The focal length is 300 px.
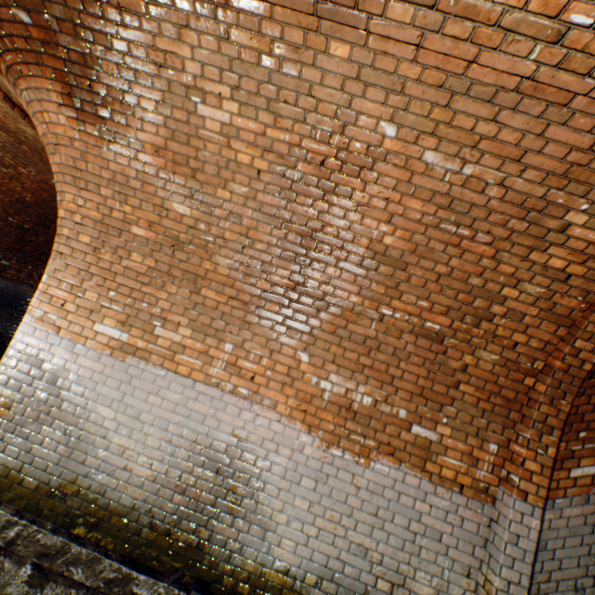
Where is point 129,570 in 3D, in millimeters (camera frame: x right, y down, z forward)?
(-1482, 2409, 2627)

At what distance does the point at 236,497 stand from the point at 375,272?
254cm

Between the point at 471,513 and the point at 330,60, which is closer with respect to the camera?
the point at 330,60

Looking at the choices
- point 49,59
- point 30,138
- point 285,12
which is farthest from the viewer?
point 30,138

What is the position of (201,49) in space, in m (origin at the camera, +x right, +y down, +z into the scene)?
(-0.71, -1.82, 2.19)

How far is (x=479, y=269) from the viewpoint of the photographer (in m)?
2.66

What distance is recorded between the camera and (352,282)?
2949 mm

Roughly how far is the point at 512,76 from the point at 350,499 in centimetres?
349

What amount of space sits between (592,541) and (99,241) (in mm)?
5741

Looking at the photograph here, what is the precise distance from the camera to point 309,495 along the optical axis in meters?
2.86

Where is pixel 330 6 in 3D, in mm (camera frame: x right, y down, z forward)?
(182, -1608, 1642)

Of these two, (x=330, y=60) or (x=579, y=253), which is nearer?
(x=330, y=60)

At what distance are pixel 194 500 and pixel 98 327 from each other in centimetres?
200

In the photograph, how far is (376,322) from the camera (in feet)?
9.86

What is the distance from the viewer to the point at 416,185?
2.41 m

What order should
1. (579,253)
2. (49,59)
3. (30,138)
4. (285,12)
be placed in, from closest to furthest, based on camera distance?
(285,12) < (579,253) < (49,59) < (30,138)

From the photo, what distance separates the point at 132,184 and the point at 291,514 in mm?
3609

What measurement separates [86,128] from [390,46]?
283 centimetres

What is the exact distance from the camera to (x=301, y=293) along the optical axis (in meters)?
3.05

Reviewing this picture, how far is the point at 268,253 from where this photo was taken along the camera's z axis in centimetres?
301

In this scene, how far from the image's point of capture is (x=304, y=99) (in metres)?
2.22

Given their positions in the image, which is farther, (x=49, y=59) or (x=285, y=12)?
(x=49, y=59)

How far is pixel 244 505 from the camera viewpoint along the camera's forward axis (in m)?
2.84
